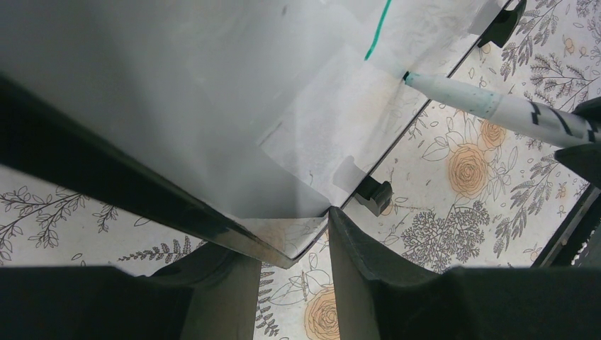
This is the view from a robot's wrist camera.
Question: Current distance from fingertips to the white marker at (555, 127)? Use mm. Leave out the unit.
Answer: 104

